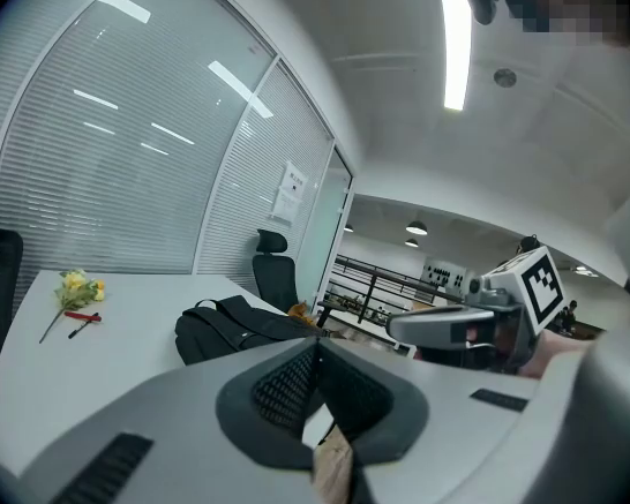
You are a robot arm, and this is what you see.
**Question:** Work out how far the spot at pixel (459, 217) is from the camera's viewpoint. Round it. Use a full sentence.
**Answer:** The spot at pixel (459, 217) lies at roughly 2.1 meters from the camera.

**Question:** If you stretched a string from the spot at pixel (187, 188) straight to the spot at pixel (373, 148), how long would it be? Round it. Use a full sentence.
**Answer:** Measured in 3D, the distance from the spot at pixel (187, 188) to the spot at pixel (373, 148) is 3.1 meters.

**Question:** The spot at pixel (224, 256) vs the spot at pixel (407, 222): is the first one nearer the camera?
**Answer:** Yes.

